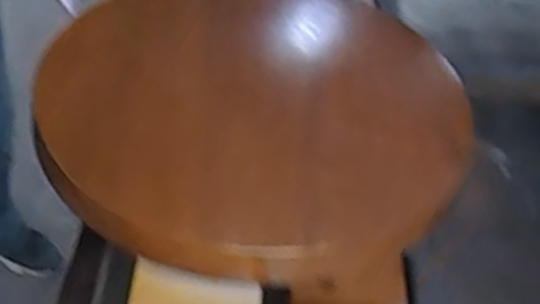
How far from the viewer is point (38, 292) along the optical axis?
132.5 cm

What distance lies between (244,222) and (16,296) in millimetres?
941

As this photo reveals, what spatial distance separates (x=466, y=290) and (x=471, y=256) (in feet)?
0.184

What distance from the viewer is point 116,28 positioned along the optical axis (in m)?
0.723

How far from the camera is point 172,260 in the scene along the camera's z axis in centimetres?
53.0

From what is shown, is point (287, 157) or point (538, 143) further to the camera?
point (538, 143)

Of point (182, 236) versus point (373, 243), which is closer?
point (182, 236)

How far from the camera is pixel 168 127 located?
0.655 m

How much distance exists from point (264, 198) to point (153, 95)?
0.619ft

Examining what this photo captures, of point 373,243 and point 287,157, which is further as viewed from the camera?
point 287,157

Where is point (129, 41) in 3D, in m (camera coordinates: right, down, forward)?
(-0.151, -0.118, 0.719)

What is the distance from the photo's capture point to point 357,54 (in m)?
0.784

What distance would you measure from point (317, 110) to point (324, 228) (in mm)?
177

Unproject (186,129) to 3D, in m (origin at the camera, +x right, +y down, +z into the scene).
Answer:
(-0.082, -0.021, 0.655)

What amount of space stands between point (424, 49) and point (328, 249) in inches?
12.48

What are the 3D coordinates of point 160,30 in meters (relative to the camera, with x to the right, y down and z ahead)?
(-0.120, -0.132, 0.736)

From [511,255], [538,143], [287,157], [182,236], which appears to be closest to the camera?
[182,236]

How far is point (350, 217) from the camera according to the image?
22.23 inches

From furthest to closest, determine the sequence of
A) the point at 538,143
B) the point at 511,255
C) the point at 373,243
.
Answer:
the point at 538,143 > the point at 511,255 > the point at 373,243

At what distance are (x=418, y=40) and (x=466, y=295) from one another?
0.342 m

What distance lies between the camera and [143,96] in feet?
2.240

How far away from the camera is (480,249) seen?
3.106ft

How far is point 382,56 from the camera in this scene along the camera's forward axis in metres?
0.781
